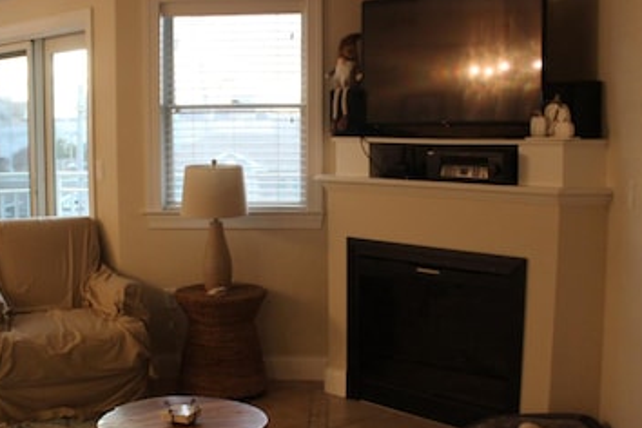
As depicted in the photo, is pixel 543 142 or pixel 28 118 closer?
pixel 543 142

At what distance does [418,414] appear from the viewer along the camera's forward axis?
4450mm

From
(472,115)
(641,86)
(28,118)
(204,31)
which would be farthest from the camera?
(28,118)

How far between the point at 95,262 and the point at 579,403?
2.62 metres

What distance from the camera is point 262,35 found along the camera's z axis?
16.2 feet

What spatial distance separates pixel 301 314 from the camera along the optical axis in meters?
5.01

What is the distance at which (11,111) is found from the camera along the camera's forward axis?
6137 millimetres

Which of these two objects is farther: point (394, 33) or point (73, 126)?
point (73, 126)

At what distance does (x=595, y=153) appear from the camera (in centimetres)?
391

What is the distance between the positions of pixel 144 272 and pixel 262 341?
75 cm

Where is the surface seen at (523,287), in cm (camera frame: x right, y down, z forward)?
(87, 32, 402)

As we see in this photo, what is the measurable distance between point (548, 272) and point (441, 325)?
686mm

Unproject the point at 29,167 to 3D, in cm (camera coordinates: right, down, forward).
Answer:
(-195, -31, 606)

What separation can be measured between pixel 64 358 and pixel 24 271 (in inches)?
32.6

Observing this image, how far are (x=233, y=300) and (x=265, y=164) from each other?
87cm

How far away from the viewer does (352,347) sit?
4.73 meters

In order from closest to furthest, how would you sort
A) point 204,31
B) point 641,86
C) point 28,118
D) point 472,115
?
point 641,86 < point 472,115 < point 204,31 < point 28,118

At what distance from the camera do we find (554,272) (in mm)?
3913

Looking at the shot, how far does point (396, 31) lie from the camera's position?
446cm

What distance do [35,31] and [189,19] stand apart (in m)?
1.21

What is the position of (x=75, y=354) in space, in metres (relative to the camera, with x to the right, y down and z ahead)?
(-1.15, 0.66, 4.23)

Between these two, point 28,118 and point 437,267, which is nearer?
point 437,267

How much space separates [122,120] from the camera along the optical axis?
16.3 feet
